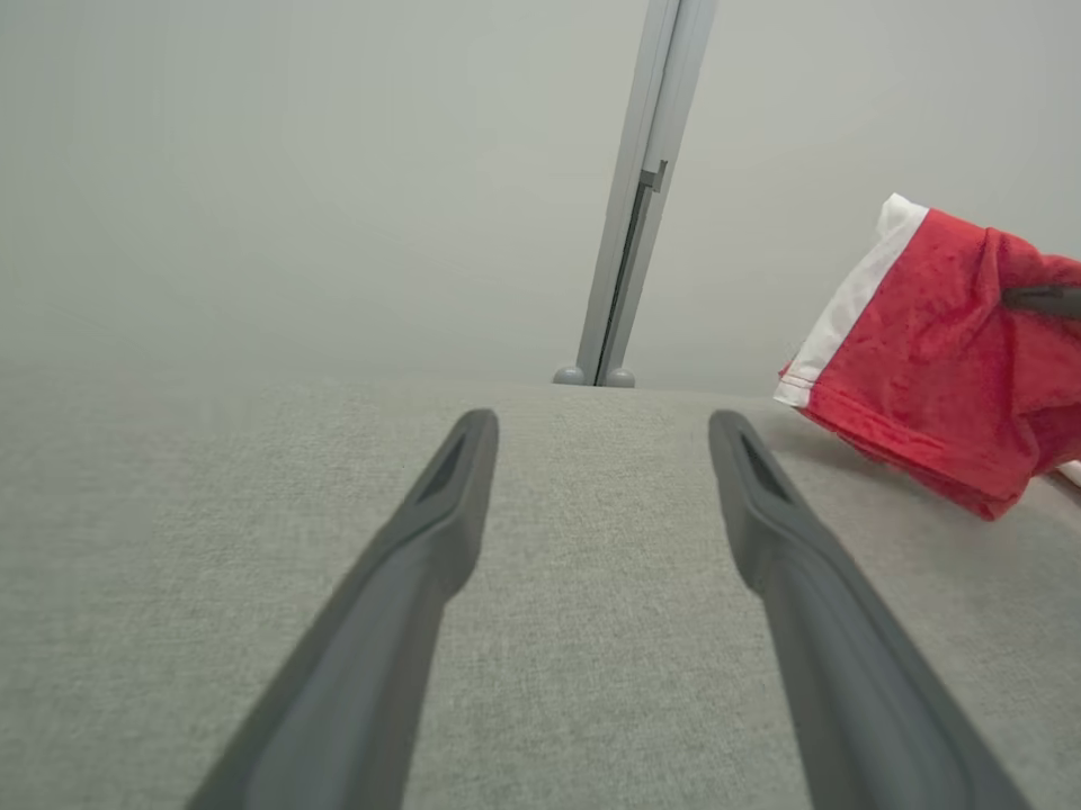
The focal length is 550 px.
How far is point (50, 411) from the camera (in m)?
0.265
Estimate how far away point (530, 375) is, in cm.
70.3
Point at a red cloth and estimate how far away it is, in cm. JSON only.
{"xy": [977, 392], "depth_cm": 31.1}
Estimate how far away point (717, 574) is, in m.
0.245
